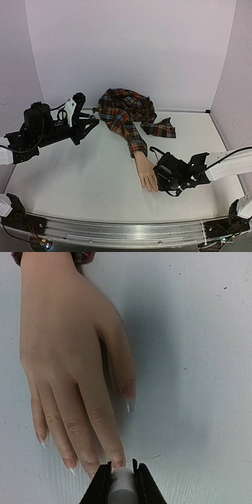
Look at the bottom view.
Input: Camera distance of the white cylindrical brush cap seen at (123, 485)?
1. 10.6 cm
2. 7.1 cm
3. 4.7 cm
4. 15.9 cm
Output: 2.
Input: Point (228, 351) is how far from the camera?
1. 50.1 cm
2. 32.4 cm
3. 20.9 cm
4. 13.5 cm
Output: 4.
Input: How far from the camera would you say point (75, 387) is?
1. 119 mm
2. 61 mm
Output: 1.
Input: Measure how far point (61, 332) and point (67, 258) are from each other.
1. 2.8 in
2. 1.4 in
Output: 1.
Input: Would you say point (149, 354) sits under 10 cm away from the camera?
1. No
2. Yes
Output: 1.
